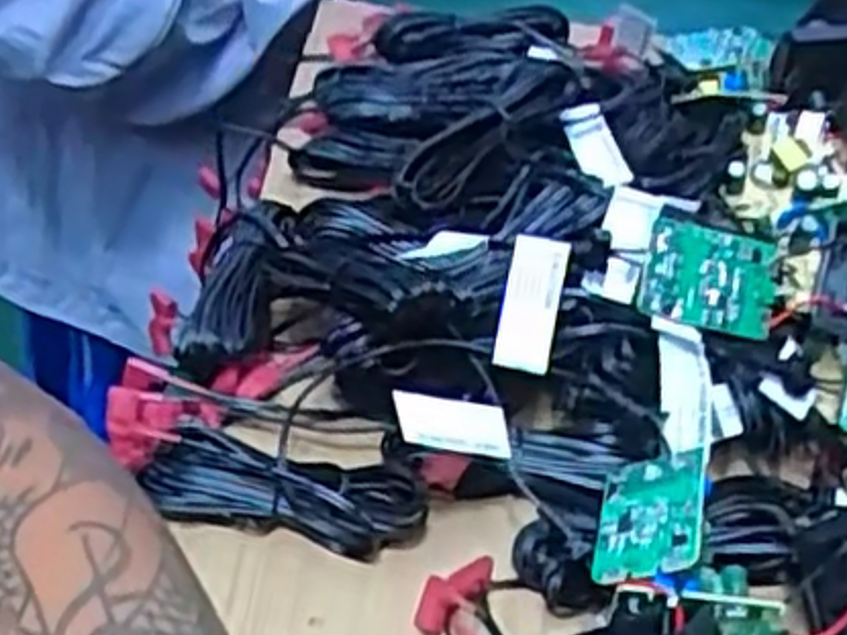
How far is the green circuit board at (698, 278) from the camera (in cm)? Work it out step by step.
Opposite edges: (643, 262), (775, 296)
Real size ≈ 4.9 cm
Size in the image = sqrt((775 - 643)^2 + (296 - 262)^2) = 136 px
Focal length ≈ 1250 px
Depth = focal length * real size / size in the image = 1250 * 4.9 / 136 = 45.0 cm
